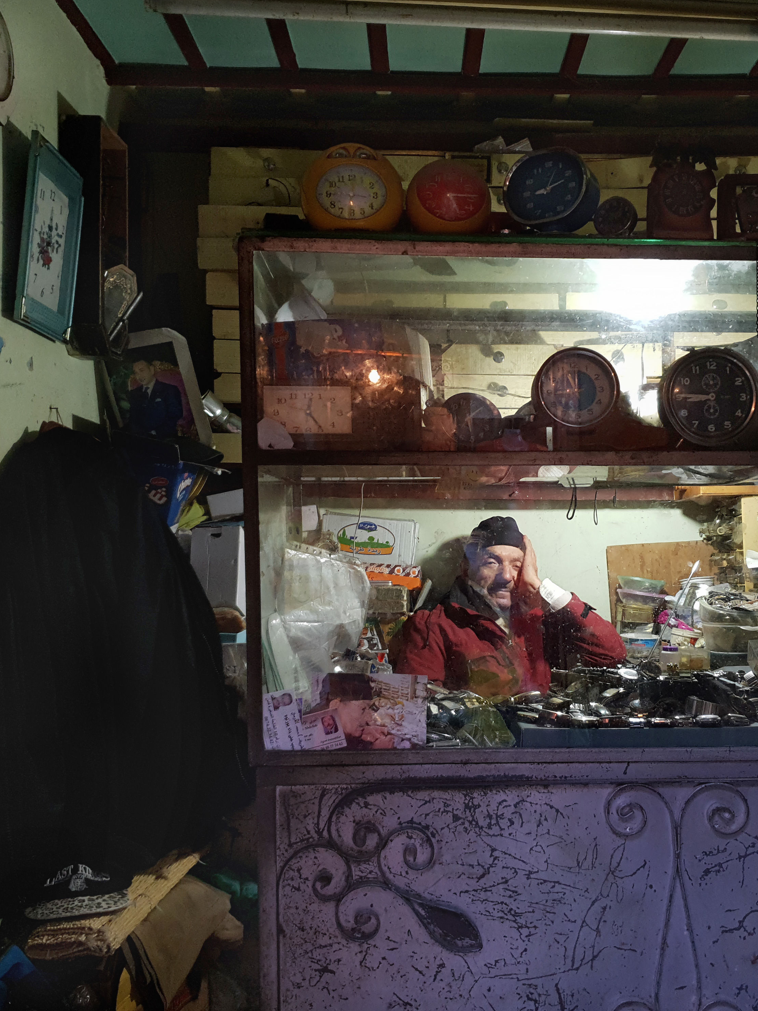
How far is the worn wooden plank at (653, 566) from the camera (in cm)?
231.8
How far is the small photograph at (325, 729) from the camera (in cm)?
212.5
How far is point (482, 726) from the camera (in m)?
2.172
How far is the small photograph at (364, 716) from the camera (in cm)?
215.8
